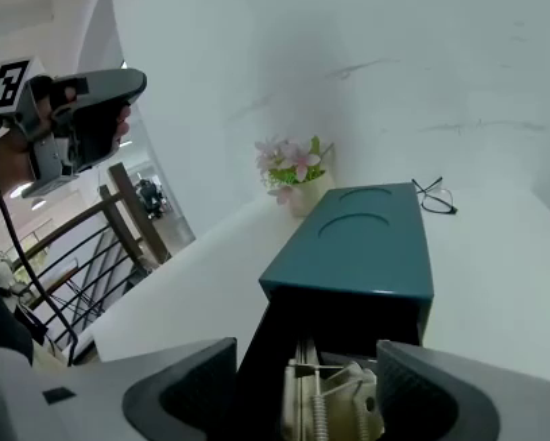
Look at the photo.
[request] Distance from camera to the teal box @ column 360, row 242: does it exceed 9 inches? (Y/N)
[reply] N
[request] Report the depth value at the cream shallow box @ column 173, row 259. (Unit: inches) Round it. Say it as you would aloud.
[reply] Not visible
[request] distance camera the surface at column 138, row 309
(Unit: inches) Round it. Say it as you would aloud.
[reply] Fourteen inches
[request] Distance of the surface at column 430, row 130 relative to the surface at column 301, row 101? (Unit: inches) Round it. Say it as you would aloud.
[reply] Twelve inches
